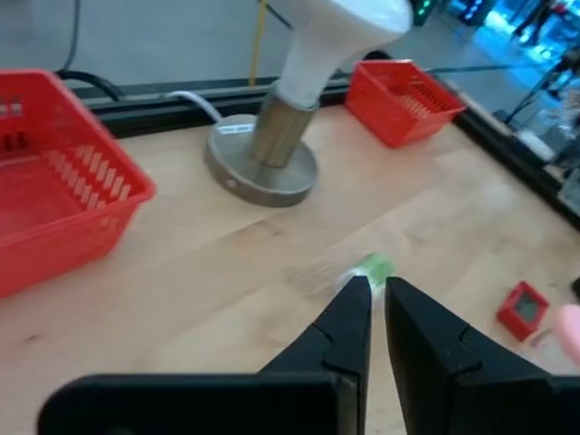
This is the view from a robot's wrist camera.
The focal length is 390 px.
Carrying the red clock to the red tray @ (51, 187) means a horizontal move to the left in the frame.
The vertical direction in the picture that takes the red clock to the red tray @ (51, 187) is up.
